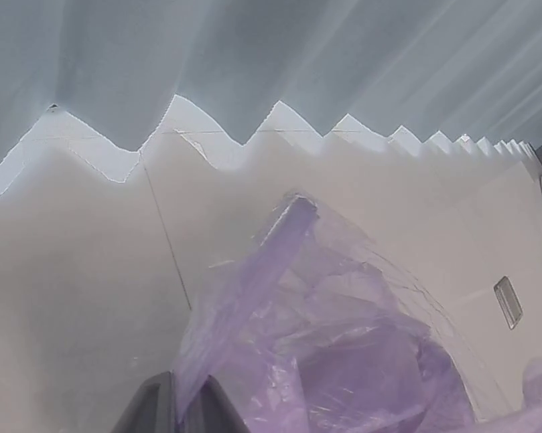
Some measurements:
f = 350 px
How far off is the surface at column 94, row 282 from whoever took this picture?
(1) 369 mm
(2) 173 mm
(1) 369 mm
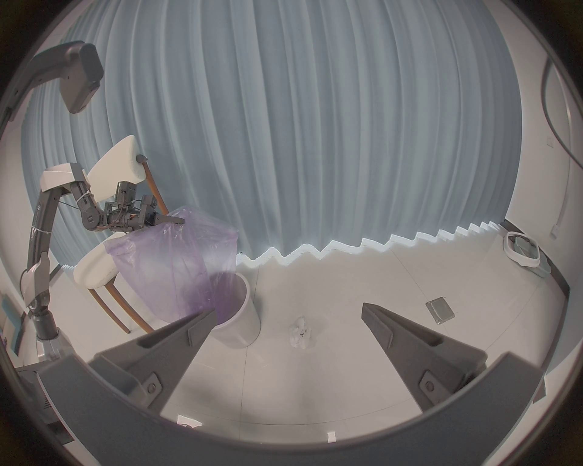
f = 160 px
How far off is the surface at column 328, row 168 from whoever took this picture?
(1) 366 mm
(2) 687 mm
(2) 687 mm
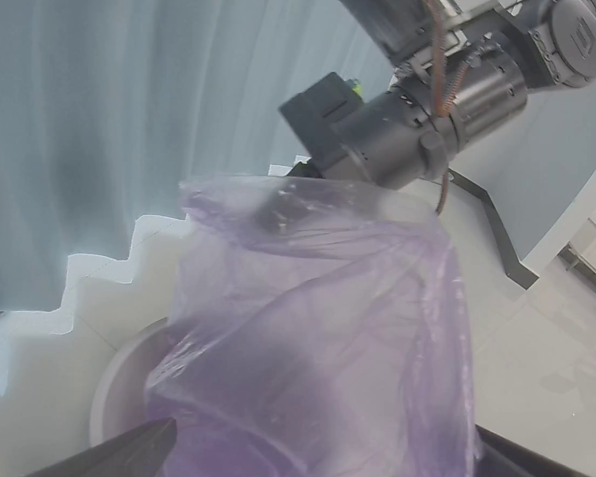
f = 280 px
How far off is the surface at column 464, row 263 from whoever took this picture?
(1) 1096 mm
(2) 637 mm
(1) 1096 mm
